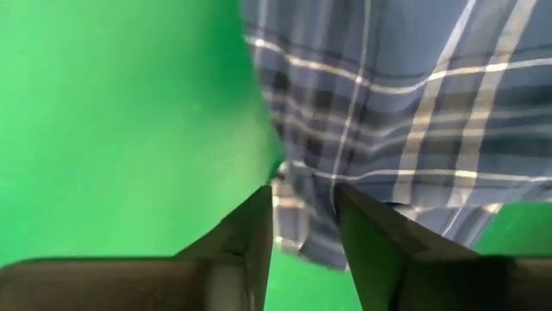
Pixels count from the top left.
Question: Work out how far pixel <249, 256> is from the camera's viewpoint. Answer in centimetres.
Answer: Somewhere near 6.0 centimetres.

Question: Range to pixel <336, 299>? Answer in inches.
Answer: 9.5 inches, roughly.

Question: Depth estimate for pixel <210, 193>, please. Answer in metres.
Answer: That's 0.174 metres.

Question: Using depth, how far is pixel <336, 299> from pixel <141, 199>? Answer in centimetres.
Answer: 18.1 centimetres or so.

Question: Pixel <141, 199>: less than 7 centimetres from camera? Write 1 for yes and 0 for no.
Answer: 0

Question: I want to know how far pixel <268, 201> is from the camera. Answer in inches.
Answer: Estimated at 3.5 inches.

